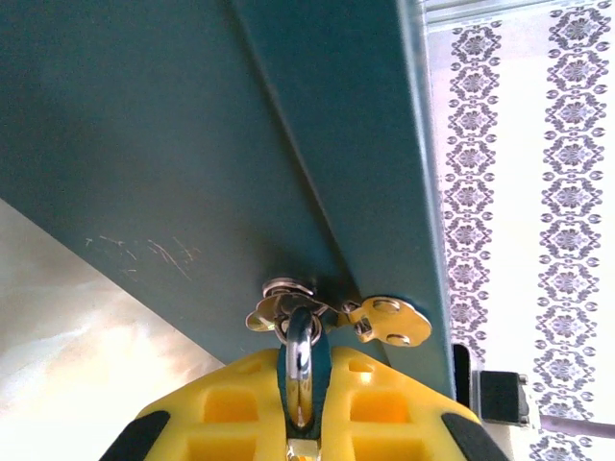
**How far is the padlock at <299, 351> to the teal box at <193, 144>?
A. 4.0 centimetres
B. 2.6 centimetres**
A.

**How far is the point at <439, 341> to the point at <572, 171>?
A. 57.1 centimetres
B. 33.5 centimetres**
A.

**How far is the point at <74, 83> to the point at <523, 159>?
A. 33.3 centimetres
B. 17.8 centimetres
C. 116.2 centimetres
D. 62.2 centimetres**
D.

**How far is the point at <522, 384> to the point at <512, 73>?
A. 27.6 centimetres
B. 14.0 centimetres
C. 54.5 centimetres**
C.

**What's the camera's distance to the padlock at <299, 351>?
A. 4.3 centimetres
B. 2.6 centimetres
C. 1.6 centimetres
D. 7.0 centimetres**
D.

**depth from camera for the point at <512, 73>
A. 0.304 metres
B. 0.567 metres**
B.

